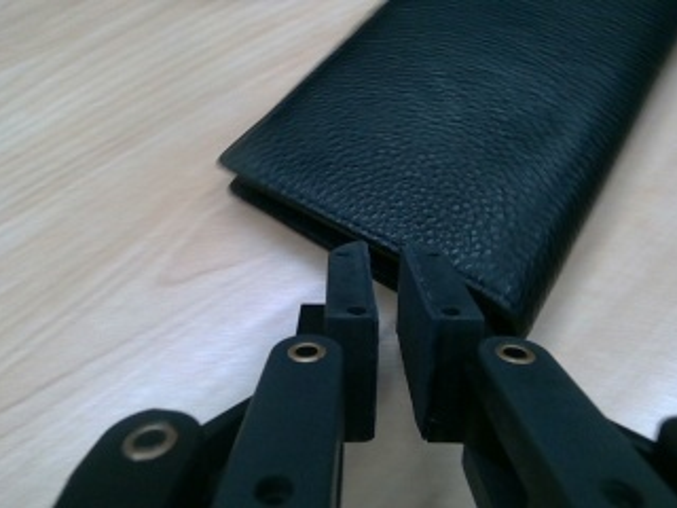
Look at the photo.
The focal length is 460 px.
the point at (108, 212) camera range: 141 mm
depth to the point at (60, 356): 117 mm
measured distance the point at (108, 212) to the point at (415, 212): 95 mm
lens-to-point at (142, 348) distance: 117 mm
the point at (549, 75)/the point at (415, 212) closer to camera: the point at (415, 212)
